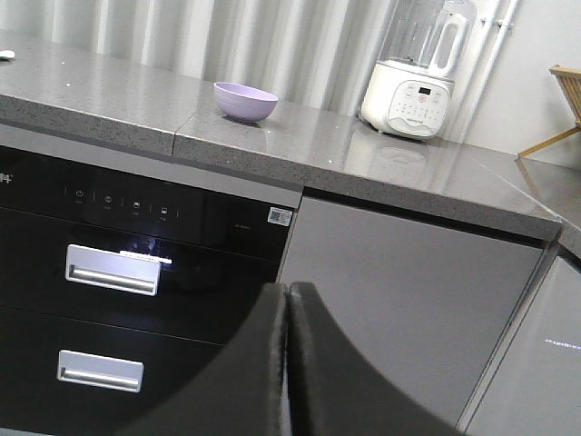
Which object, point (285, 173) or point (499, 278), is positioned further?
point (499, 278)

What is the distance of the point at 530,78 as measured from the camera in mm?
1361

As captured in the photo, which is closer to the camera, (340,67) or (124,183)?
(124,183)

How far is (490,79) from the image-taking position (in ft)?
4.450

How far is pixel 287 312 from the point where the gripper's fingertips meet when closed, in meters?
0.022

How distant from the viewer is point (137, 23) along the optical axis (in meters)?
1.319

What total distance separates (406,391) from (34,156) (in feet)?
2.815

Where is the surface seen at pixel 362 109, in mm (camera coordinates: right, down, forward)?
(207, -277, 1298)

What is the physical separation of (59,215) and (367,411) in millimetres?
851

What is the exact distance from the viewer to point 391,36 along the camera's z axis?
4.208ft

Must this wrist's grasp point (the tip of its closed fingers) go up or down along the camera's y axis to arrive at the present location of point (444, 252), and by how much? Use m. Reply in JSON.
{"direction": "down", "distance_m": 0.058}

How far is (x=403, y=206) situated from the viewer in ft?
2.609

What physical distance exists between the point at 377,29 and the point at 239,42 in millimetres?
398

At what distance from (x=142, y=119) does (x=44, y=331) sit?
18.80 inches

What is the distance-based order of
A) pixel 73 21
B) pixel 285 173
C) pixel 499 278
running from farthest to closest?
pixel 73 21 > pixel 499 278 > pixel 285 173

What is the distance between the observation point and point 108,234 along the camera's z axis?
0.821 m

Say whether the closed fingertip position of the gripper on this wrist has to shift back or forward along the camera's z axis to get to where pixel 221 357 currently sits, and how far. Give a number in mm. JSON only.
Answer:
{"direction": "back", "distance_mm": 39}

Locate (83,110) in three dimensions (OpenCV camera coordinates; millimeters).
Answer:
(-332, -154, 731)

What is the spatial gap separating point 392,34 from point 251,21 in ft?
1.307

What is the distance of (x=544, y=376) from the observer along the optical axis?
0.799 meters

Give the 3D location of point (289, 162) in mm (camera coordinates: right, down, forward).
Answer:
(-2, -74, 761)

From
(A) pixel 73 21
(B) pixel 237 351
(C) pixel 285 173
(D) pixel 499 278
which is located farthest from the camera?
(A) pixel 73 21

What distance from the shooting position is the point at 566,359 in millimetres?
755

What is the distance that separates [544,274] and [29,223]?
0.942 meters

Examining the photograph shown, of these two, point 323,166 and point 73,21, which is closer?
point 323,166

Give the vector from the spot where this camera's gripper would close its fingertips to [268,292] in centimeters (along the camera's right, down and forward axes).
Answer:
(-0.6, -0.9, -1.1)

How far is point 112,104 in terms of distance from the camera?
809 millimetres
